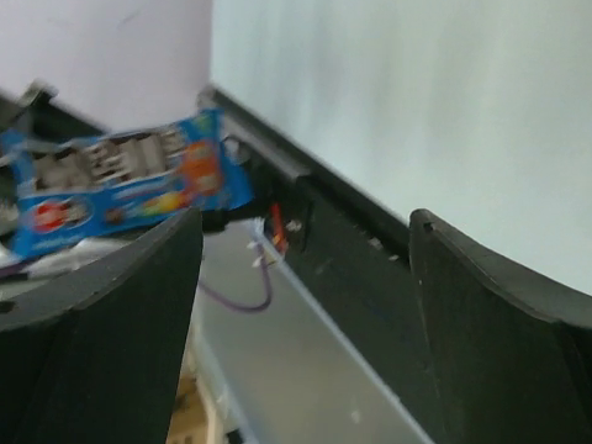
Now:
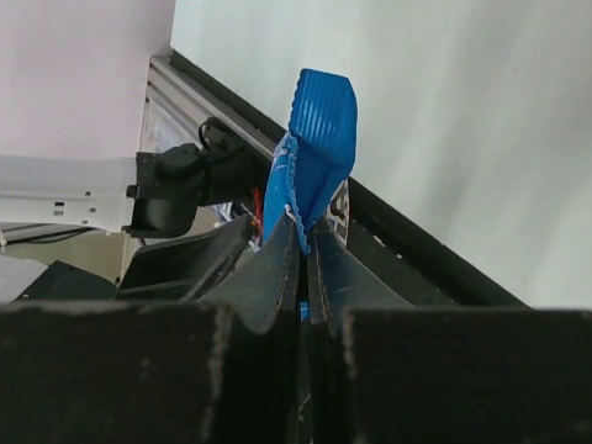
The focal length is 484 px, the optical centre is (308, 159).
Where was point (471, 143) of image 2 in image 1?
[441, 131]
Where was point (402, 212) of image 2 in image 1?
[392, 213]
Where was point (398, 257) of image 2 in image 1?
[394, 258]
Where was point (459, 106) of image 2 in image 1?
[427, 96]
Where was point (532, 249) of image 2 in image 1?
[505, 236]
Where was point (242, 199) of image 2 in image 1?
[264, 215]
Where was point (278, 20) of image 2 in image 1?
[283, 42]
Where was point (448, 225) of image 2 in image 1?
hidden
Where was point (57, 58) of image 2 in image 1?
[114, 102]
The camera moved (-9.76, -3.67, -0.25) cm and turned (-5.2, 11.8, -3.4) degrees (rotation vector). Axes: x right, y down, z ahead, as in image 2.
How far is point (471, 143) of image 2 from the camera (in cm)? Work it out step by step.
In image 1: (441, 131)
Lens distortion: small
With the camera's turn undone = (441, 131) rotated by (5.2, -11.8, 3.4) degrees = (341, 93)
Disparity in x = 341 - 471 = -130 px
Pixels from centre = 341 - 308 = 33 px
Depth = (focal length * move right - pixels from centre * move ahead) / disparity = (484 * (-9.76) - 33 * (-0.25)) / (-130) = (-4723.84 - (-8.25)) / (-130) = -4715.59 / (-130) = 36.3 cm
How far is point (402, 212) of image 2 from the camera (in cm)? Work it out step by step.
In image 1: (392, 213)
Lens distortion: small
With the camera's turn undone = (392, 213) rotated by (5.2, -11.8, 3.4) degrees = (289, 170)
Disparity in x = 289 - 402 = -113 px
Pixels from centre = 289 - 308 = -19 px
Depth = (focal length * move right - pixels from centre * move ahead) / disparity = (484 * (-9.76) - (-19) * (-0.25)) / (-113) = (-4723.84 - 4.75) / (-113) = -4728.59 / (-113) = 41.8 cm
